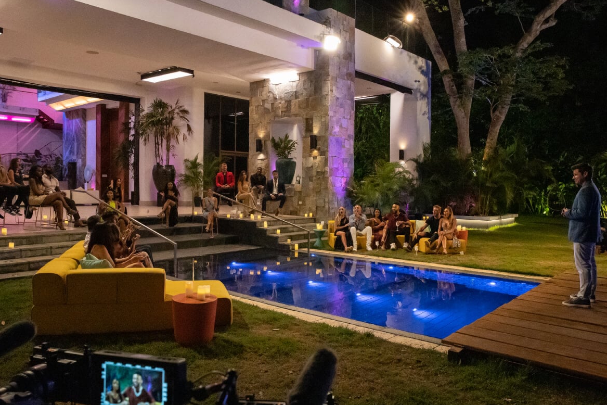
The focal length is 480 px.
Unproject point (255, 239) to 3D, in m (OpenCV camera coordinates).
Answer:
(-1.13, 0.87, 11.36)

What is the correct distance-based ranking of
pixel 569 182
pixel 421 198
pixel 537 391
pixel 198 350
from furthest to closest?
pixel 569 182
pixel 421 198
pixel 198 350
pixel 537 391

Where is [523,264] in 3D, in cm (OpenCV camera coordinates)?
(390, 109, 853)

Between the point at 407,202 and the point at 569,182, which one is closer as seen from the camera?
the point at 407,202

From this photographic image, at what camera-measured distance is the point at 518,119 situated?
20998mm

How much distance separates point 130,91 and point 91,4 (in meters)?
7.62

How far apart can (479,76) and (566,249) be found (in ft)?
27.0

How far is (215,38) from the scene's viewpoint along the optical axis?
388 inches

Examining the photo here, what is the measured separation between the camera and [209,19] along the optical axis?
9749 mm

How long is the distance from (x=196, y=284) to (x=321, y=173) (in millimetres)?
7754

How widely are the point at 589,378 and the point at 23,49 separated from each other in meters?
12.6

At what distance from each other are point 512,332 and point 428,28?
14192 mm

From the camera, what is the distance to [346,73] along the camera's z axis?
13008 mm

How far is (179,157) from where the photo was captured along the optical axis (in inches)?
613

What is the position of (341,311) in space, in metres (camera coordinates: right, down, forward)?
(0.47, 1.35, 5.98)

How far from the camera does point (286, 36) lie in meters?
11.6

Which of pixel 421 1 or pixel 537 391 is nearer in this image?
pixel 537 391

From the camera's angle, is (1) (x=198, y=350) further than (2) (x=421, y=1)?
No

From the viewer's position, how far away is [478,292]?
23.1 ft

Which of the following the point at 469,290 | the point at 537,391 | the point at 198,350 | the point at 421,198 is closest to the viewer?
the point at 537,391

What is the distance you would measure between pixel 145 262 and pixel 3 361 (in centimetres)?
221

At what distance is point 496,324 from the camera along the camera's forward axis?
4.58m

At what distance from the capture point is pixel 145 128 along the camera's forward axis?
14.3 metres
